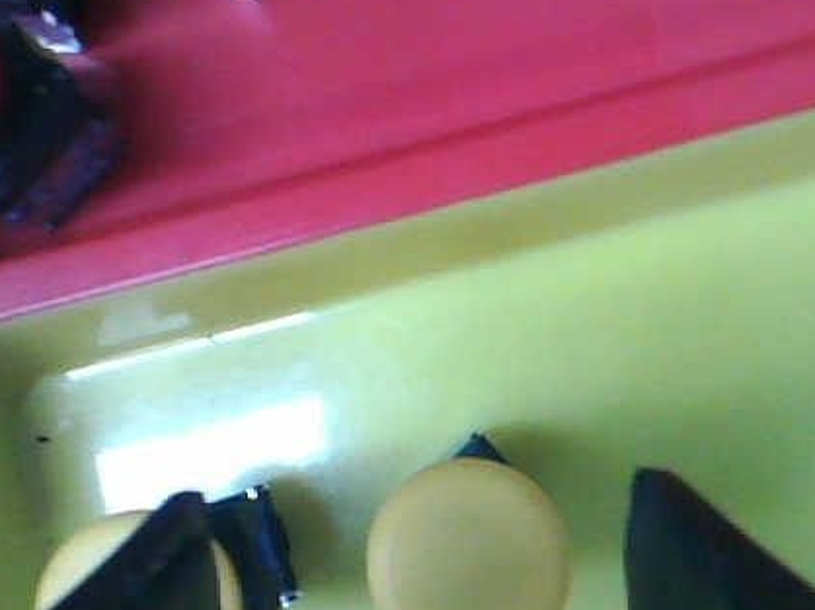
Which horizontal and vertical shift centers the end effector on the yellow cap seen at <466, 560>?
Answer: Right 1 cm and down 4 cm
Looking through the gripper camera, what's the vertical distance between the gripper's aim line and the red tray seen at <488, 18>?
Answer: Up 5 cm
Is the yellow tray seen at <782, 310> inside 40 cm of the manipulator's finger tips? Answer yes or no.
Answer: Yes
Please say whether the red tray seen at <488, 18> lies to the right of the robot's hand. Answer yes or no.
Answer: Yes
